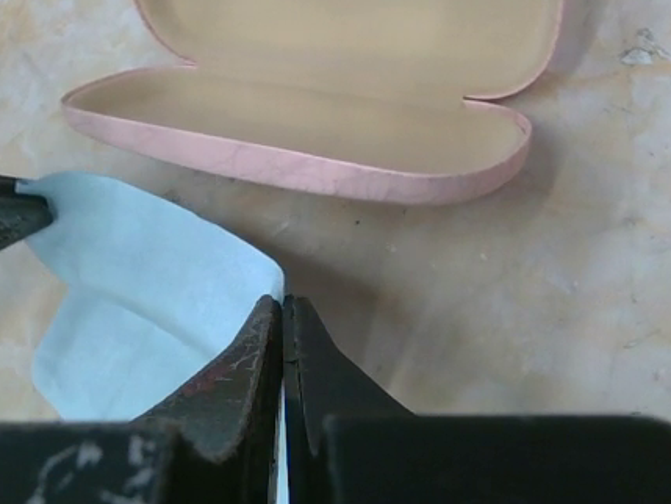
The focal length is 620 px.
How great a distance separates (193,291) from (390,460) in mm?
144

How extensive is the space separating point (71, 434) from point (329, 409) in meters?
0.052

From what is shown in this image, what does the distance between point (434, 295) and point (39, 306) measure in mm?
172

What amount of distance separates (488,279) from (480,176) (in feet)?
0.160

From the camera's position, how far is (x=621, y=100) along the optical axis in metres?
0.181

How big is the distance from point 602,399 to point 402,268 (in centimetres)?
6.8

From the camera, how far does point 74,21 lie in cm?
28.6

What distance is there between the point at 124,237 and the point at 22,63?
0.563 ft

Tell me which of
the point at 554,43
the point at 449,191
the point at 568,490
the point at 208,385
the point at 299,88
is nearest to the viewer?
the point at 568,490

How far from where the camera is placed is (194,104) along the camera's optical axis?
0.238 metres

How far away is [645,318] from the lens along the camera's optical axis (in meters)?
0.169

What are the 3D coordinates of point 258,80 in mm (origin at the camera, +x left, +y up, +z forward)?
(29, 66, 231)

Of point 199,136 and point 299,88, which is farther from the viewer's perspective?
point 299,88

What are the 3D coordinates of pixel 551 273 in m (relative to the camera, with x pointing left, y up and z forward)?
(-0.062, -0.006, 0.181)

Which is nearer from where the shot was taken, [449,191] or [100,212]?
[449,191]

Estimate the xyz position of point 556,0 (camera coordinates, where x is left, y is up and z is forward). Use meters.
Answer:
(-0.059, 0.067, 0.163)

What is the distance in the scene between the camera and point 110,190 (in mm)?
186

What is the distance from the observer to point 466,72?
19.6 centimetres

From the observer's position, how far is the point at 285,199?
0.220 metres

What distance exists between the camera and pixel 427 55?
0.204m

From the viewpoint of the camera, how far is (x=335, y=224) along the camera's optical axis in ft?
0.692

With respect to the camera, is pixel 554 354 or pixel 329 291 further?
pixel 329 291

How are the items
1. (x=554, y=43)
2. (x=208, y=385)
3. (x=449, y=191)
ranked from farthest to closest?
(x=554, y=43) → (x=449, y=191) → (x=208, y=385)
